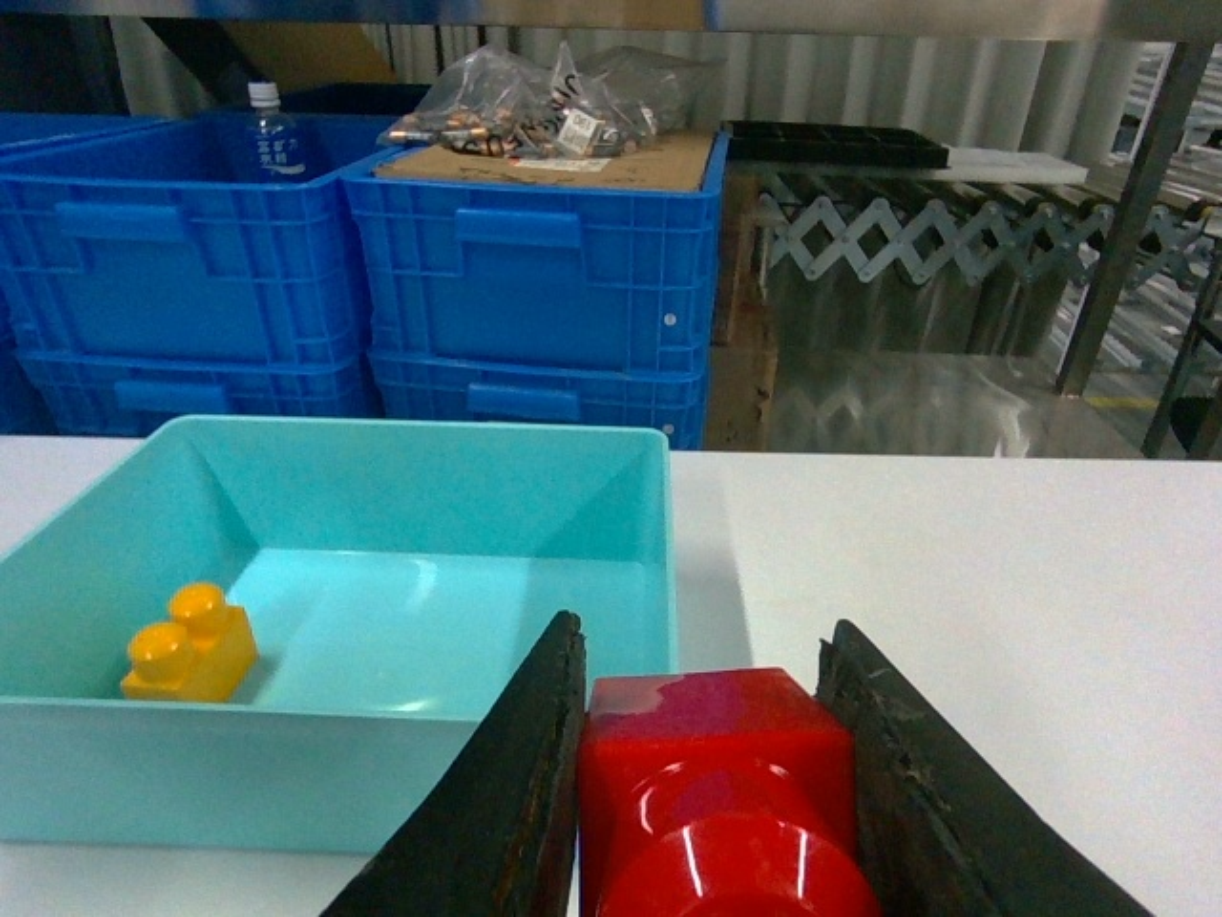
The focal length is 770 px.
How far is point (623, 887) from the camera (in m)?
0.070
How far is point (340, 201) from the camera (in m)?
0.652
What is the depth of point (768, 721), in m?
0.089
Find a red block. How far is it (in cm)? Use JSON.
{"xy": [715, 774], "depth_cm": 8.2}
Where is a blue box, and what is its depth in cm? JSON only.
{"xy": [527, 276], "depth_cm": 65.8}
